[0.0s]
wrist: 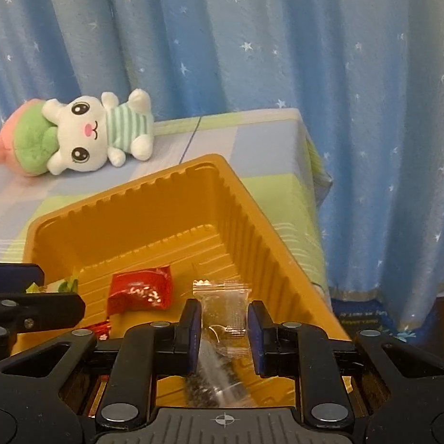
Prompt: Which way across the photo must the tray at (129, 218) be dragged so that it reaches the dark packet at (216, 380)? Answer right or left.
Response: Right

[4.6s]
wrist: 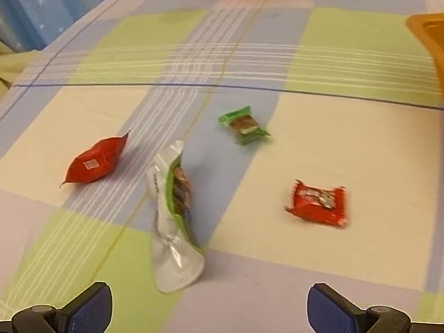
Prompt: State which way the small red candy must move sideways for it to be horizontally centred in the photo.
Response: Left

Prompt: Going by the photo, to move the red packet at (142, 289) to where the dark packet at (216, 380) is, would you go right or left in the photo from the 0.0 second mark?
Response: Right

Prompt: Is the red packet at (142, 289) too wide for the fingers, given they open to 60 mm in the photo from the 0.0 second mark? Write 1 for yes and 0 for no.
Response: 0

